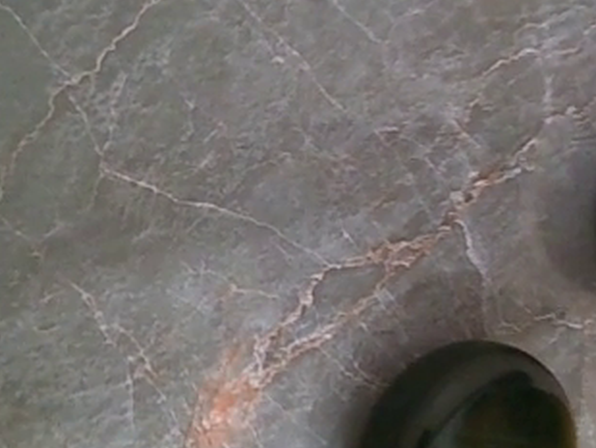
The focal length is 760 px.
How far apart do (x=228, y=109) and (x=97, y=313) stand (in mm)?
39

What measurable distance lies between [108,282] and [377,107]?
0.06m

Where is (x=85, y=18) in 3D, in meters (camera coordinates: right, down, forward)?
(-0.030, -0.029, 0.116)

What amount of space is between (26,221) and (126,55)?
0.094 feet

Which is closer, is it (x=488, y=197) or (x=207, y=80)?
(x=207, y=80)

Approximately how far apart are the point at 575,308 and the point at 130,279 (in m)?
0.11

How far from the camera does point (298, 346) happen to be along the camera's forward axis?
0.444 feet

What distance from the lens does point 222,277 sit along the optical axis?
0.419 ft

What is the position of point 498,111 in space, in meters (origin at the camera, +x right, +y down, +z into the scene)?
(0.042, -0.023, 0.157)

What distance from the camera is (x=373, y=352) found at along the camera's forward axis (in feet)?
0.47

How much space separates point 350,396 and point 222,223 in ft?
0.14

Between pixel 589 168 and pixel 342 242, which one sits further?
pixel 589 168

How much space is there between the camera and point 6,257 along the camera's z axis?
0.365 ft

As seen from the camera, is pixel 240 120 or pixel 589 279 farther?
pixel 589 279

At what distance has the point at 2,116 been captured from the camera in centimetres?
11.1

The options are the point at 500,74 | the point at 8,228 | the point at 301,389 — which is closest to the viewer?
the point at 8,228

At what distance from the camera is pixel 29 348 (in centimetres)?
11.3

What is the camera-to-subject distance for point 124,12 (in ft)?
0.39

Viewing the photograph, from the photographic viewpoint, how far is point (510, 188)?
0.16 m

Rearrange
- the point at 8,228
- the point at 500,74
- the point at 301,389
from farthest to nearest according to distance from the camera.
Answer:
the point at 500,74 > the point at 301,389 > the point at 8,228

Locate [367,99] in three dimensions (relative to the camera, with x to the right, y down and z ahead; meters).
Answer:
(0.013, -0.022, 0.141)

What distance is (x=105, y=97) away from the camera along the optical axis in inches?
4.62

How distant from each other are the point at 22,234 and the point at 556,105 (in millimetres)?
114
